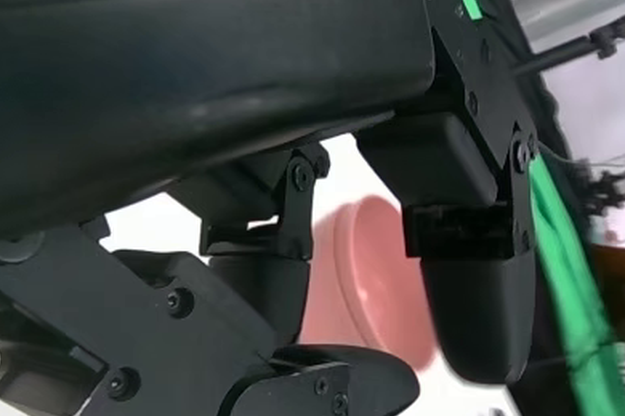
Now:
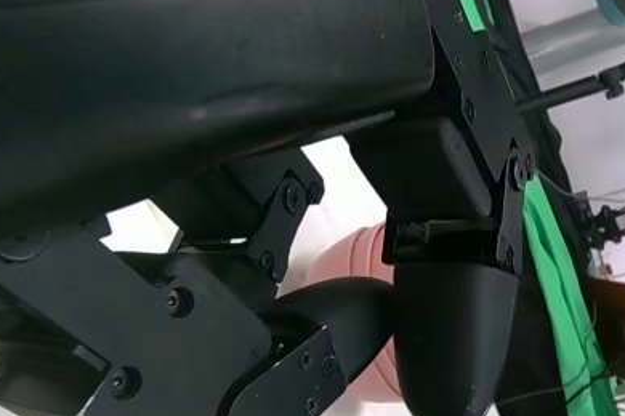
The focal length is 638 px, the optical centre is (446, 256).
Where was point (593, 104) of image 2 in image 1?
[588, 67]
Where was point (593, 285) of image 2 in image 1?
[596, 252]
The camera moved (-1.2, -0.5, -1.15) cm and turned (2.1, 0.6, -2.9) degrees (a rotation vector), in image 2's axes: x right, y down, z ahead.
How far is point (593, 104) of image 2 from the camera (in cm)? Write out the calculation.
In image 1: (588, 67)
Lens distortion: small
With the camera's turn undone = (588, 67) rotated by (-2.1, -0.6, 2.9) degrees = (588, 100)
Disparity in x = 588 - 593 = -5 px, too small to triangulate
Depth by eye ≈ 198.7 cm
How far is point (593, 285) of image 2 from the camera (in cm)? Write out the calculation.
In image 1: (596, 252)
Lens distortion: small
With the camera's turn undone = (596, 252) rotated by (-2.1, -0.6, 2.9) degrees = (588, 283)
Disparity in x = 588 - 593 = -5 px, too small to triangulate
Depth by eye ≈ 140.1 cm
